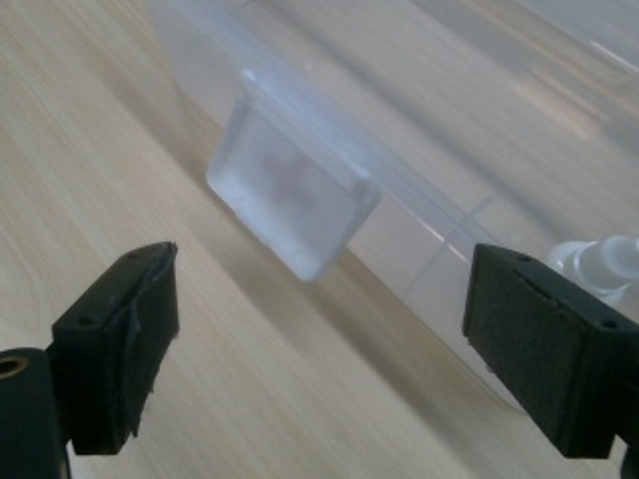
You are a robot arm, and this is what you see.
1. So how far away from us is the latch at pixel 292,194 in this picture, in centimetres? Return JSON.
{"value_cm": 16.6}
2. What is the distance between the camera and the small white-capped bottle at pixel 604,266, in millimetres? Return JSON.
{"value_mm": 158}
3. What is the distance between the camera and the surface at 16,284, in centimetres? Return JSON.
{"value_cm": 22.1}
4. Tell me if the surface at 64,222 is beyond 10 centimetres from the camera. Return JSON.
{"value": true}
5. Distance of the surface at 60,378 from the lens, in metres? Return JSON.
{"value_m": 0.065}
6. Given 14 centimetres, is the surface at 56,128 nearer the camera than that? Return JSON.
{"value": false}
